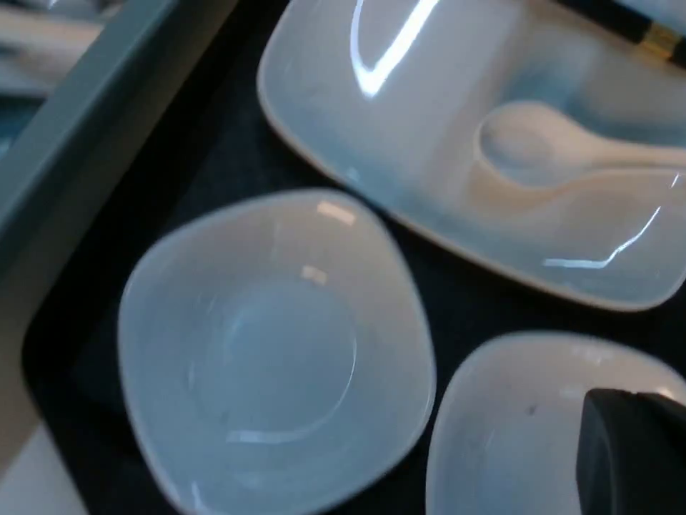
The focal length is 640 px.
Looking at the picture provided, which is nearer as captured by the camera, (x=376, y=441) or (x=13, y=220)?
(x=13, y=220)

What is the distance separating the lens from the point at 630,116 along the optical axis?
343mm

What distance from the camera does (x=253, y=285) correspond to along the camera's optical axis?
30.3cm

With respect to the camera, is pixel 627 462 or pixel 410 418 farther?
pixel 410 418

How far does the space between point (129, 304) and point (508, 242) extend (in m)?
0.178

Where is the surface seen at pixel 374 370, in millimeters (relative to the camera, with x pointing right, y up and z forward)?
(14, -52, 293)

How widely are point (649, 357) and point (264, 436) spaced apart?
0.181 metres

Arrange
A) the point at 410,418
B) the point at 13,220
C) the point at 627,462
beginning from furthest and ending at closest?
1. the point at 410,418
2. the point at 13,220
3. the point at 627,462

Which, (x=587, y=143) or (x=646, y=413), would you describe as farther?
(x=587, y=143)

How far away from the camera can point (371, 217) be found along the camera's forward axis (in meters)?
0.297

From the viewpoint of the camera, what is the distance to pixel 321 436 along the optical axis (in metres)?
0.285

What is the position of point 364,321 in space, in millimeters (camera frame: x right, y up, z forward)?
(10, -30, 300)

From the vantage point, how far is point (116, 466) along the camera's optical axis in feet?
0.861

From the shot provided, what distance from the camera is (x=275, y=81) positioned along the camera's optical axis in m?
0.315

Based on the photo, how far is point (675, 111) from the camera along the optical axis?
345 mm

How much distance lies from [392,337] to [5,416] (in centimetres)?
16.6

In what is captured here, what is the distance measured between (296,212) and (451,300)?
0.085 m

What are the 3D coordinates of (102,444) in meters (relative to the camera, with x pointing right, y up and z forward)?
(-0.096, -0.075, 0.267)

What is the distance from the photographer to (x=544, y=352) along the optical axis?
297 millimetres

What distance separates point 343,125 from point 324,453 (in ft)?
0.520

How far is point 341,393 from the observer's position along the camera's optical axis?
0.960ft

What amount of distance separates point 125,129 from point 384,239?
0.131m

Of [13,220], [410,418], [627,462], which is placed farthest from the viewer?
[410,418]
